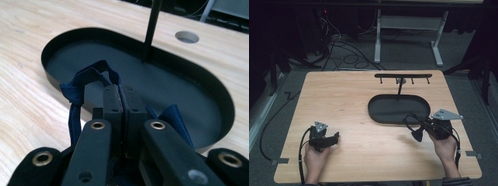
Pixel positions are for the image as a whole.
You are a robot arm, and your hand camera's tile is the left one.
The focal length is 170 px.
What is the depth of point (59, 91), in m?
0.26
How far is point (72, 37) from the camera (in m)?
0.33
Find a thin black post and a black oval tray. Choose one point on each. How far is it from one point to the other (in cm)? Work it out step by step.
Thin black post: at (151, 26), depth ≈ 24.7 cm
Black oval tray: at (188, 73), depth ≈ 26.6 cm
Offset in the image plane ≈ 9.2 cm
Depth offset = 26.6 − 24.7 = 1.9 cm
Straight-line distance = √(offset in the image plane² + depth offset²) = √(9.2² + 1.9²) = 9.4 cm
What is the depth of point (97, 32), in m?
0.33
